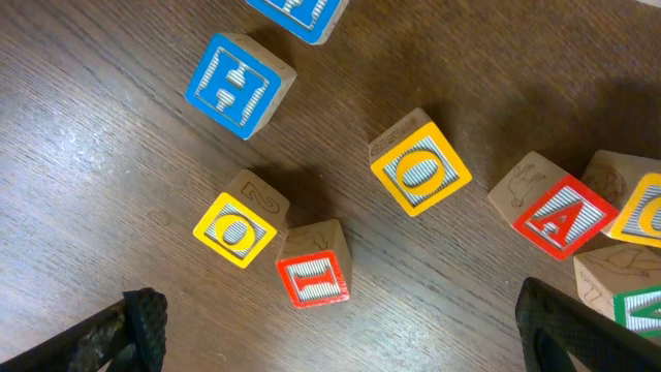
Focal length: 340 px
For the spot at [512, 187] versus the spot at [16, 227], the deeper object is the spot at [16, 227].
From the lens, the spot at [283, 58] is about 15.0 cm away.
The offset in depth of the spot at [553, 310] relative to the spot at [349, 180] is -9.6 cm.
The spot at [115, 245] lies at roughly 20.3 cm from the camera.
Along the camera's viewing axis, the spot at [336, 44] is 14.6 cm out.
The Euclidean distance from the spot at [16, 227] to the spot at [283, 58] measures 19.9 cm.
